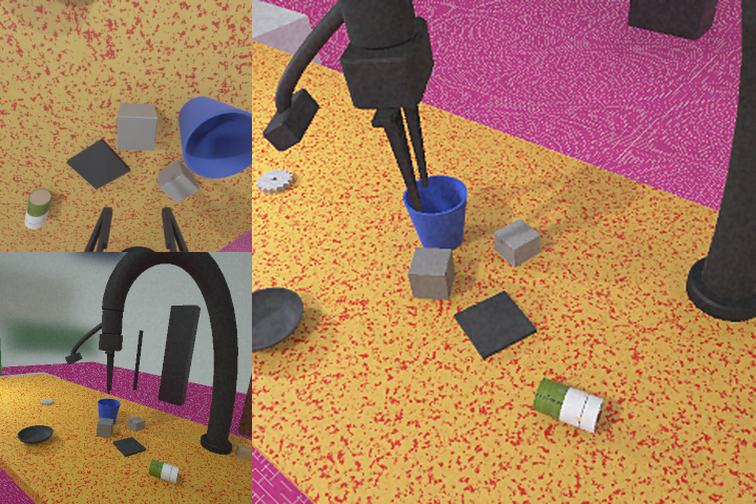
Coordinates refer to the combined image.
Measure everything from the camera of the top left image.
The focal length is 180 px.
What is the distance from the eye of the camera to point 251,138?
17.2 centimetres

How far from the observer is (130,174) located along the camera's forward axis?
0.284 m

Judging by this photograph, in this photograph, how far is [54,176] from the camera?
29.3 centimetres

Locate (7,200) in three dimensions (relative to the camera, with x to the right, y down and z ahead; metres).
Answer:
(-0.203, 0.130, 0.325)

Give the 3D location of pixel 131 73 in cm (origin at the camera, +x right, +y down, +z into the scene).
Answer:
(0.8, -6.4, 21.1)

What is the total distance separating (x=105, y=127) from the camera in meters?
0.247

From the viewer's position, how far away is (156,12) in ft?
0.592

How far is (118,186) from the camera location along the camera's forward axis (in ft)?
0.977

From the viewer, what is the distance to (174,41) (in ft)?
0.628

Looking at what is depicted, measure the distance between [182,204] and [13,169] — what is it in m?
0.290

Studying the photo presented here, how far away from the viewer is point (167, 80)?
211 millimetres
